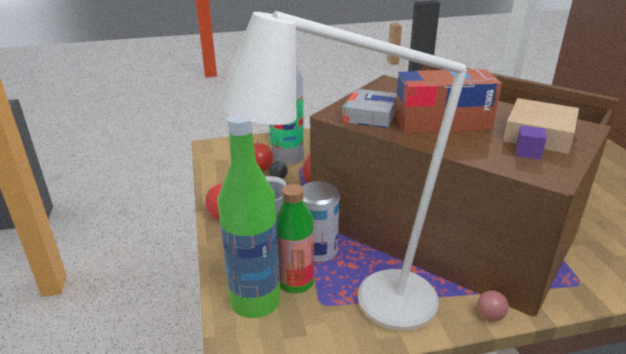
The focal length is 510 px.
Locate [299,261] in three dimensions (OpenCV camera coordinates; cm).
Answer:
(-2.0, 12.5, 75.8)

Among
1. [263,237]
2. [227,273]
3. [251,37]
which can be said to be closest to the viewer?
[251,37]

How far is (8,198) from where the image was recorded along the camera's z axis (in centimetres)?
173.8

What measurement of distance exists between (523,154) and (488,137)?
0.07m

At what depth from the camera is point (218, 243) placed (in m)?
0.90

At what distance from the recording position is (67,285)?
2.03 m

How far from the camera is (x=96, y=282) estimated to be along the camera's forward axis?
2040mm

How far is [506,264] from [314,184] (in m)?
0.31

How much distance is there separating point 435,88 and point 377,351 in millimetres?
381

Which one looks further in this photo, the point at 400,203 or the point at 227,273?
the point at 400,203

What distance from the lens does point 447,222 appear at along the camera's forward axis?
0.76 metres

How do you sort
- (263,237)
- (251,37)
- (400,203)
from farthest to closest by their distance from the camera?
(400,203), (263,237), (251,37)

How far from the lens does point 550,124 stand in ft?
2.41

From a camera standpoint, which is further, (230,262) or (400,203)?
(400,203)

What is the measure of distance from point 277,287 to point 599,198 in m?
0.68

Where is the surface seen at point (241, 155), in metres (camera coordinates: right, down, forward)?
(-0.089, -0.027, 0.634)

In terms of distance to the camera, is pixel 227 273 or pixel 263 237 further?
pixel 227 273

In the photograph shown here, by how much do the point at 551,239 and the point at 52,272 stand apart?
5.957 ft

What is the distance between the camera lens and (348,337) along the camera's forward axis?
0.71 metres

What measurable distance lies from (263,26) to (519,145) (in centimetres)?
42.8

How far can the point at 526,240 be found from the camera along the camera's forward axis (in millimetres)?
698

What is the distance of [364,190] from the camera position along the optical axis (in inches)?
32.95

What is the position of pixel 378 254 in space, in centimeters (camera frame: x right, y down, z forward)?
(11.0, 13.0, 86.8)
